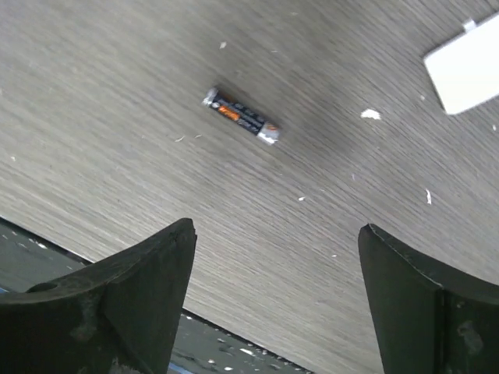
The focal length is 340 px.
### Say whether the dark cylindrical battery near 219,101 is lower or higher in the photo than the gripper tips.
Higher.

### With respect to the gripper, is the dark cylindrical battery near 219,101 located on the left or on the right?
left

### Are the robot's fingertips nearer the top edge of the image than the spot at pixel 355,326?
Yes.

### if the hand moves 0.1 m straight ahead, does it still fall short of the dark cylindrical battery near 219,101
No.

